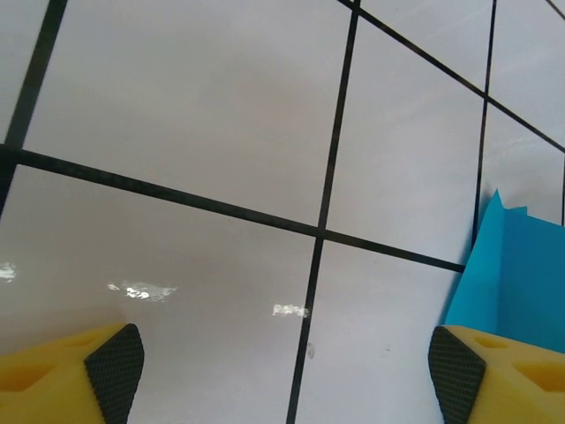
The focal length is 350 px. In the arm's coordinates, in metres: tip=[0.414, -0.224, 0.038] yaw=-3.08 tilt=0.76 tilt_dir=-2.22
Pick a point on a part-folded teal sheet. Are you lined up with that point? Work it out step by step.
Part-folded teal sheet: pixel (508, 295)
Where the gripper would land if lowered vertically: (242, 321)
Gap right in the picture ≈ 0.157 m
Gap up in the picture ≈ -0.002 m
Picture right, in the arm's axes = (cos(yaw), sin(yaw)) = (cos(-3.08), sin(-3.08)) = (-0.998, -0.062)
Picture up, in the arm's axes = (-sin(yaw), cos(yaw)) = (0.062, -0.998)
Move = gap right × picture right + gap up × picture up = 0.157 × (-0.998, -0.062) + (-0.002) × (0.062, -0.998) = (-0.157, -0.008) m
Goal = tip + move = (0.414, -0.224) + (-0.157, -0.008) = (0.257, -0.232) m
Distance to move = √((-0.157)² + (-0.008)²) = 0.157 m
Lined up (within 0.02 m)? 0.157 ≥ 0.02, so no
